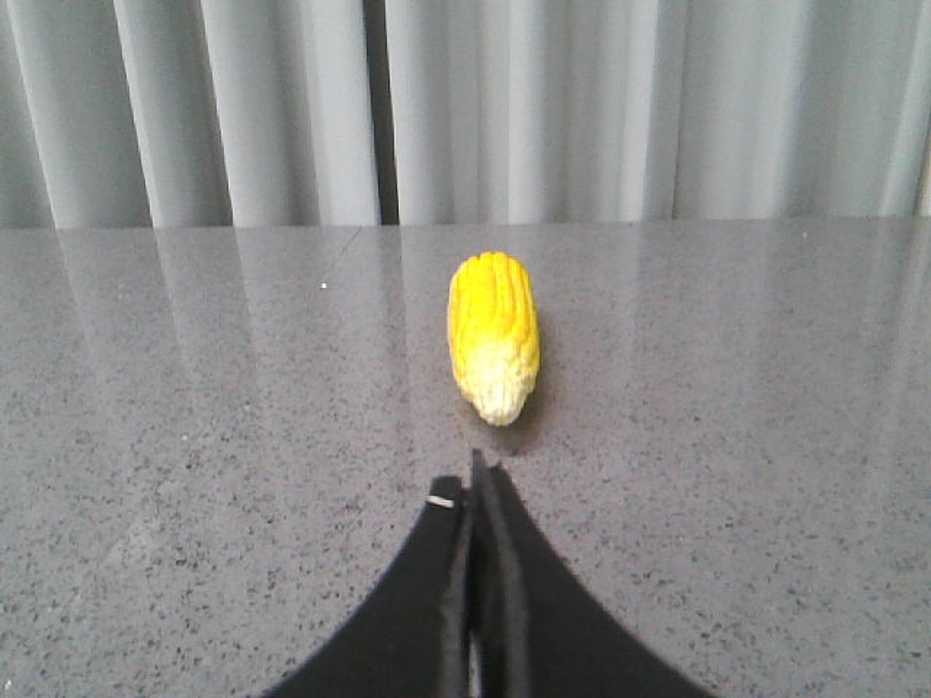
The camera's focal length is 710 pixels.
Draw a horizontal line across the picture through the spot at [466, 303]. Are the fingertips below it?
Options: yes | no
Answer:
yes
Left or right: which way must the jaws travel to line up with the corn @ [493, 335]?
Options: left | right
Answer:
right
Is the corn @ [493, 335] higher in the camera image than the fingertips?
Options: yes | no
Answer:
yes
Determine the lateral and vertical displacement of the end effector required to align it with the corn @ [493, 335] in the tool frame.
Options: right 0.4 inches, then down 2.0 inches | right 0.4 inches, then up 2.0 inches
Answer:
right 0.4 inches, then down 2.0 inches
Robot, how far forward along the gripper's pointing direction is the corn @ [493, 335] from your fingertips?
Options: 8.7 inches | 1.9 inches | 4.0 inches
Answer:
8.7 inches
